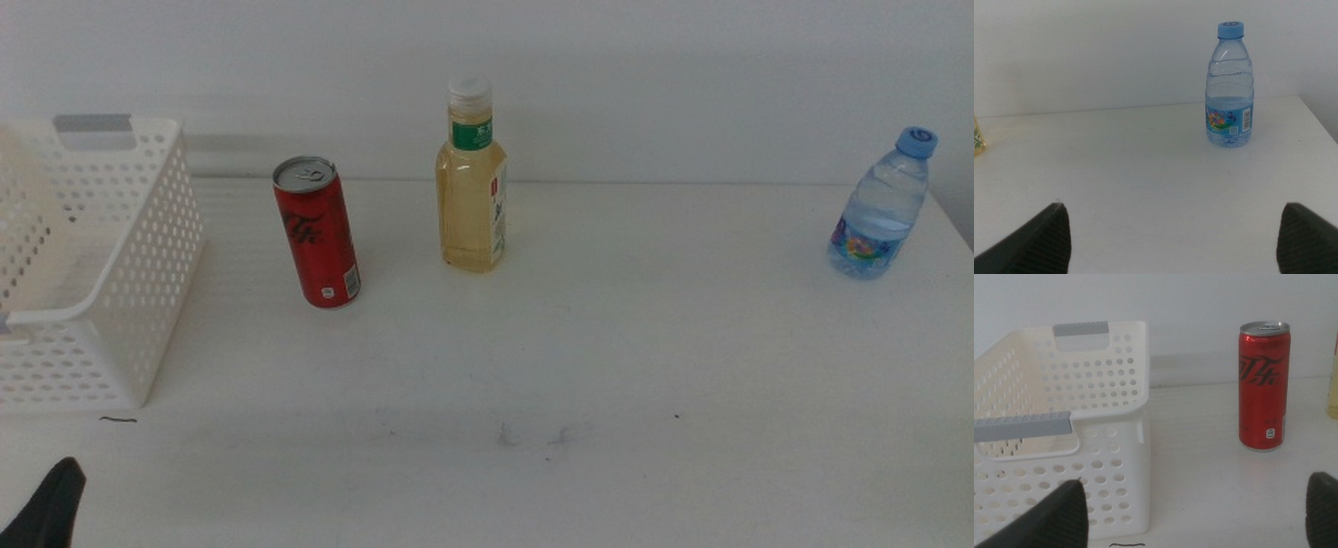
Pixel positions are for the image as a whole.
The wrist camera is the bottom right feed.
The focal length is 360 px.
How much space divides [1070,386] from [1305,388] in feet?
1.21

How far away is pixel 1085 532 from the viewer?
116 mm

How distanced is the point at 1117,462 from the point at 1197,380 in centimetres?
38.3

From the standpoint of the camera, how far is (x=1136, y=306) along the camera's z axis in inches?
22.84

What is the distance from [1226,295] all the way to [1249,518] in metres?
0.36

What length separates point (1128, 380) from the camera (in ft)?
1.72

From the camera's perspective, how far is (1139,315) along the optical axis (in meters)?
0.59

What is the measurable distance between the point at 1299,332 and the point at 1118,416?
0.45 meters

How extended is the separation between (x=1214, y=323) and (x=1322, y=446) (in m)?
0.27

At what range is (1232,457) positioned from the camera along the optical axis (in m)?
0.43

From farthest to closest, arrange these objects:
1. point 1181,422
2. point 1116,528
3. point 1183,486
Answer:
point 1181,422 > point 1183,486 > point 1116,528

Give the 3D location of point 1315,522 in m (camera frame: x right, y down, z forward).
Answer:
(0.049, 0.034, 0.107)

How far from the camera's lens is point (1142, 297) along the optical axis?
57.2 cm

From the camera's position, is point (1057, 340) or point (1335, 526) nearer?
point (1335, 526)

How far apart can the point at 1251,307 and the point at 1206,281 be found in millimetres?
85

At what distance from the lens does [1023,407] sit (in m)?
0.49

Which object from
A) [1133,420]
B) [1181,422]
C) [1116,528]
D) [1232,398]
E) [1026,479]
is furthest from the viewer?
[1232,398]

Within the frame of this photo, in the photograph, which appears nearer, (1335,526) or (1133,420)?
(1335,526)

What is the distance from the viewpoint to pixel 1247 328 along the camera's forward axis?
37.8cm

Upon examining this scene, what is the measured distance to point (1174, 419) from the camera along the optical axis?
0.54m

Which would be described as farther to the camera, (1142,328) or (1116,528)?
(1142,328)

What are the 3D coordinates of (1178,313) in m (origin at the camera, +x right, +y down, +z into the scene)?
(0.037, -0.157, 0.581)
